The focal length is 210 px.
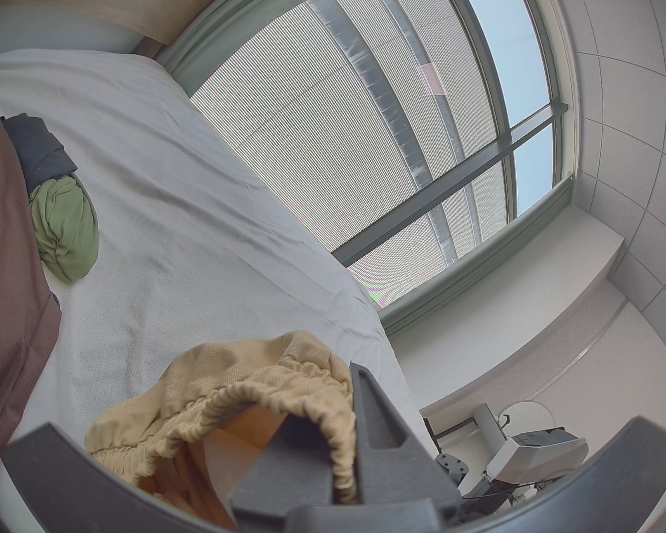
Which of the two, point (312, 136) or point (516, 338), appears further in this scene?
point (516, 338)

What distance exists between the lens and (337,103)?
3.201 ft

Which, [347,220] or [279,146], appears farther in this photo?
[347,220]

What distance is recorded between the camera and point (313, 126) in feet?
3.375

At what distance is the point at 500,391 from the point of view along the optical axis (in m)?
1.715

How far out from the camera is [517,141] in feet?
3.804

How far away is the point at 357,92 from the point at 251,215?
0.921 meters

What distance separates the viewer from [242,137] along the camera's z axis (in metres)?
0.969

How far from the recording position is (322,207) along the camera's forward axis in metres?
1.363

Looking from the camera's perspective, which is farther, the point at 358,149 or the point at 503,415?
the point at 503,415

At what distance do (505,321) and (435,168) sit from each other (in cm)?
150.4

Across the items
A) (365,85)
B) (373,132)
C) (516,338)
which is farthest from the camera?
(516,338)

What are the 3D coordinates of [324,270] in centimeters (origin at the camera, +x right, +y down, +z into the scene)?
(-4.0, 1.8, 105.3)

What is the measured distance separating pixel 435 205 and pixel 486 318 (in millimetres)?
1217

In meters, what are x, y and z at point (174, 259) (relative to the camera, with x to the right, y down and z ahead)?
(-0.271, -0.009, 0.317)

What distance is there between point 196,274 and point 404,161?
54.01 inches

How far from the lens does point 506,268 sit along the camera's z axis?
180.1 centimetres

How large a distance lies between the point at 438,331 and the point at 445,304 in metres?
0.276

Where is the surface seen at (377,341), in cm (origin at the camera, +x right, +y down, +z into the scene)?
(23.9, 40.4, 111.4)

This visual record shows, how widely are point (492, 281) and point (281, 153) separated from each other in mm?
2178

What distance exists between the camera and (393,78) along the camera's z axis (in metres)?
0.927

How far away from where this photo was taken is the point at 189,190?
43.6cm

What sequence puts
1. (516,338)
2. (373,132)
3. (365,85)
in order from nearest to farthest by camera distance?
(365,85) < (373,132) < (516,338)
